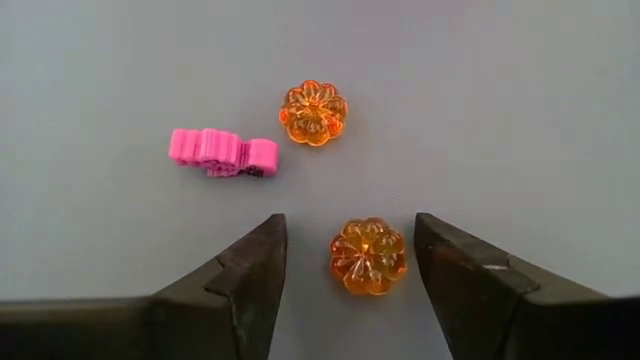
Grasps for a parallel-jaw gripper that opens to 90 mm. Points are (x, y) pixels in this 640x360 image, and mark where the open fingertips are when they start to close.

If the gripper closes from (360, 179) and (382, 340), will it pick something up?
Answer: Yes

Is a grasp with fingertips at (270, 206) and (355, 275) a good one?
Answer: No

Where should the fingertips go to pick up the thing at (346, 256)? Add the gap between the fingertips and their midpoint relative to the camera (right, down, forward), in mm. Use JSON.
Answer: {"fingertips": [[351, 189], [381, 329]], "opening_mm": 45, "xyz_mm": [15, 25, 106]}

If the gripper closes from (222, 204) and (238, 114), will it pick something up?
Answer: Yes

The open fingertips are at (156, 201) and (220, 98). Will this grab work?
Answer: Yes

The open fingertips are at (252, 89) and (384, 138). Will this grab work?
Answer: Yes

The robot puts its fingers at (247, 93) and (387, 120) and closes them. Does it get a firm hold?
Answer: Yes

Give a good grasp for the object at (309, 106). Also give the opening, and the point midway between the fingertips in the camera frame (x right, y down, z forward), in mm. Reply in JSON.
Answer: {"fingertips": [[249, 118], [376, 117]], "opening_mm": 46, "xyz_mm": [-2, -22, 118]}

